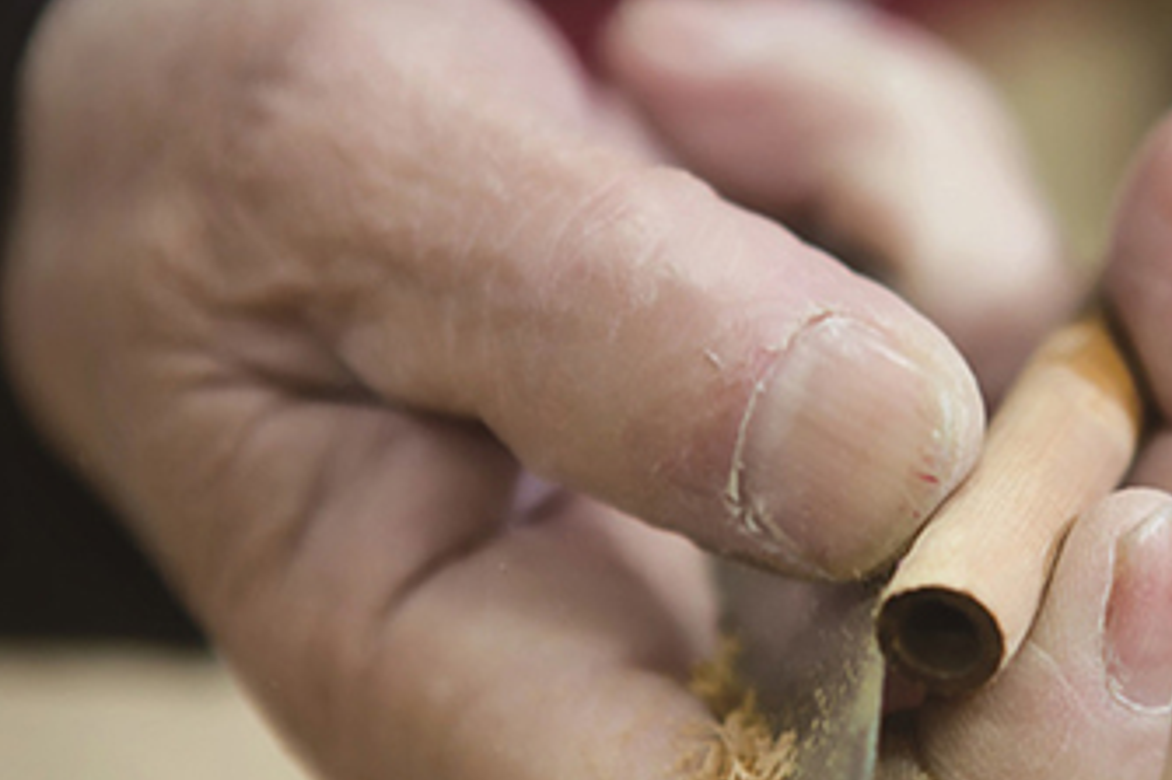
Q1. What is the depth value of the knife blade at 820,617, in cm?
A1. 18.2 cm.

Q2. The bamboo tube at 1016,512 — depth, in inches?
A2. 6.9 in.

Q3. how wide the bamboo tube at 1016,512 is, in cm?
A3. 0.8 cm.

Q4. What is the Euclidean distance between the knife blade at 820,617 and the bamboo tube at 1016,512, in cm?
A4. 1.8 cm.

